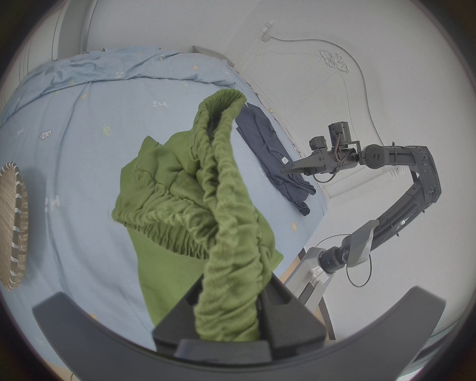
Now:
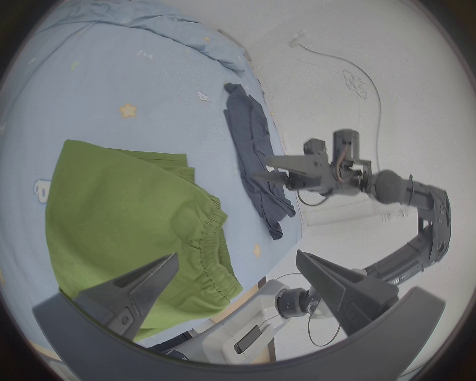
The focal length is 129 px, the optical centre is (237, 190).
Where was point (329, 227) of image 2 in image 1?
[349, 194]
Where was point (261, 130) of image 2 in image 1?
[268, 132]
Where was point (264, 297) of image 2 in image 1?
[309, 260]
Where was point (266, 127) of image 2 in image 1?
[270, 126]
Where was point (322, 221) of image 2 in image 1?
[341, 191]
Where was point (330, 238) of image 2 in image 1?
[352, 204]
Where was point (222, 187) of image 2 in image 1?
[258, 188]
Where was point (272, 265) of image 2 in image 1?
[308, 236]
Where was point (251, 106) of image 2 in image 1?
[254, 114]
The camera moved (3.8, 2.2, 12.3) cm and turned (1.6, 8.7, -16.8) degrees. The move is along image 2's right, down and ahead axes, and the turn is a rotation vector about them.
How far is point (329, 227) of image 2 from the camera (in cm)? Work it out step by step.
Match in image 1: (349, 194)
Lens distortion: too large to triangulate
Estimated depth: about 57.0 cm
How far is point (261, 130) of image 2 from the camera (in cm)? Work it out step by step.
Match in image 1: (268, 132)
Lens distortion: too large to triangulate
Estimated depth: about 53.1 cm
